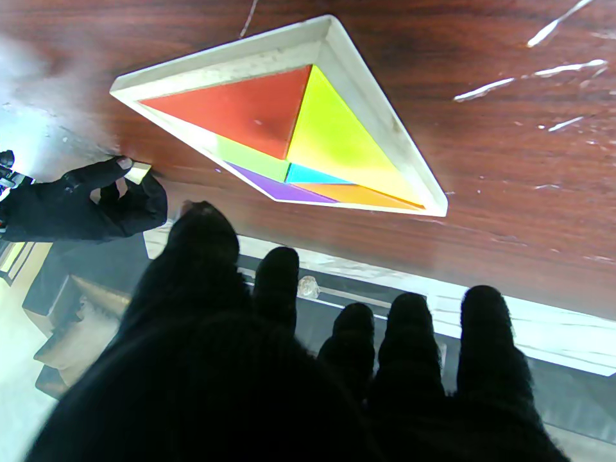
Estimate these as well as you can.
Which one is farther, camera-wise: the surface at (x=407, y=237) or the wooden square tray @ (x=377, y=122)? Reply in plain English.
It's the surface at (x=407, y=237).

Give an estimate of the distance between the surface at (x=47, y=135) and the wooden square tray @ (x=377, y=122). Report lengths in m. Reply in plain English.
Just about 0.36 metres.

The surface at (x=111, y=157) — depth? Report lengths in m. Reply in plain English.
0.36 metres, roughly.

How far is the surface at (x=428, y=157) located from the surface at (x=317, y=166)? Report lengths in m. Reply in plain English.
0.07 metres

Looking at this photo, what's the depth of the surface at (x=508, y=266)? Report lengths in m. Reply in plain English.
About 0.33 metres.

